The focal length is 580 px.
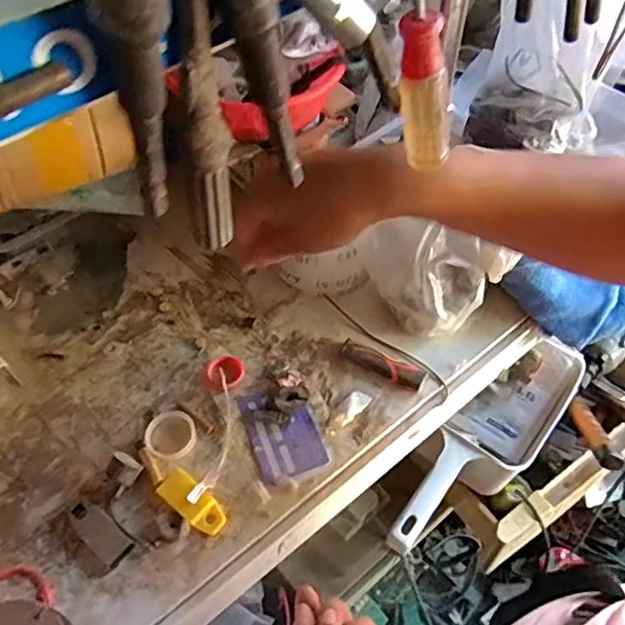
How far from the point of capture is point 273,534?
44.1 cm

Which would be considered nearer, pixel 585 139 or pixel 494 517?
pixel 585 139

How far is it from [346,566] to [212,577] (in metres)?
0.42

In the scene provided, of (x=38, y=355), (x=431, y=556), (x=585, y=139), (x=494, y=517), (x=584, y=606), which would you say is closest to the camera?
(x=584, y=606)

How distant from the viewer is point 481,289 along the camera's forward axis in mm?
509

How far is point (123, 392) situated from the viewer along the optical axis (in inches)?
20.45

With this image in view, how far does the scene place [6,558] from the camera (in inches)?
17.03

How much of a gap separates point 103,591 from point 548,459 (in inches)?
24.63

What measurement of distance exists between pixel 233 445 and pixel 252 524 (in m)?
0.07

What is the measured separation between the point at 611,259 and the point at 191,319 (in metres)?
0.37

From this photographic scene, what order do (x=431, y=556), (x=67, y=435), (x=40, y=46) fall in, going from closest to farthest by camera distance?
(x=40, y=46) → (x=67, y=435) → (x=431, y=556)

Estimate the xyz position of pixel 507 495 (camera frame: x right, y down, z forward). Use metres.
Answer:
(0.251, 0.235, 0.740)

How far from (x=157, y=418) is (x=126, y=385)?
2.29 inches

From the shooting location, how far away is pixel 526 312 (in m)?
0.53

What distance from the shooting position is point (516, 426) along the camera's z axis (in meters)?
0.71

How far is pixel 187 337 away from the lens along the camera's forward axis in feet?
1.80

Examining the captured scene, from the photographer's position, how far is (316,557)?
0.79 meters

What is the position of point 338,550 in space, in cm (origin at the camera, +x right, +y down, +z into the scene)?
(3.6, 33.0, 79.6)

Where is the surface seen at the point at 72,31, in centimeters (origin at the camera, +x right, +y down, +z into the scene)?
(-4.7, -5.5, 11.3)

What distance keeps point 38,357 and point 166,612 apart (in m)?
0.27

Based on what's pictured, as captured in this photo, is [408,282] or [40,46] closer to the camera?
[40,46]

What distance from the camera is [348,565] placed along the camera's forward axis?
79.4 cm
